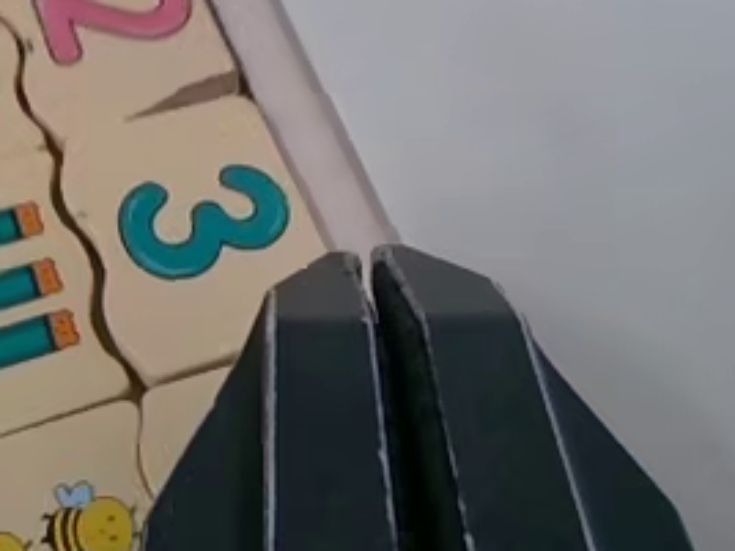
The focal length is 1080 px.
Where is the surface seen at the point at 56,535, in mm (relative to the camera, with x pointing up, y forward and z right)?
(-28, 112, -34)

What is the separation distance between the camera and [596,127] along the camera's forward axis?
0.153 meters

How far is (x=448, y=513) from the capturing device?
66 millimetres

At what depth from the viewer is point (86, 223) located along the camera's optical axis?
13.0 cm

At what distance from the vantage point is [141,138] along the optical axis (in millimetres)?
137

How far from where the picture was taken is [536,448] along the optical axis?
70 mm

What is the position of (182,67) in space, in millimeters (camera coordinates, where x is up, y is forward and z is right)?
(29, 143, -26)

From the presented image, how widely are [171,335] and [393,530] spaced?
67 millimetres

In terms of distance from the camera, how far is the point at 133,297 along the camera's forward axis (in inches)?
4.95

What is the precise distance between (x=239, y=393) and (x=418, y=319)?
14mm

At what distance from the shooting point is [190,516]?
0.217ft

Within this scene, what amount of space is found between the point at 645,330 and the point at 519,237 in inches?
0.78

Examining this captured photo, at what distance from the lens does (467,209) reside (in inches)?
5.68

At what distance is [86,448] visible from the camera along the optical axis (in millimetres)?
117

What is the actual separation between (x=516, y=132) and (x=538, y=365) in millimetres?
80

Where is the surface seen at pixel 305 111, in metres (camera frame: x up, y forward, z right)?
(0.023, 0.146, -0.009)

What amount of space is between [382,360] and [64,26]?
0.287 feet
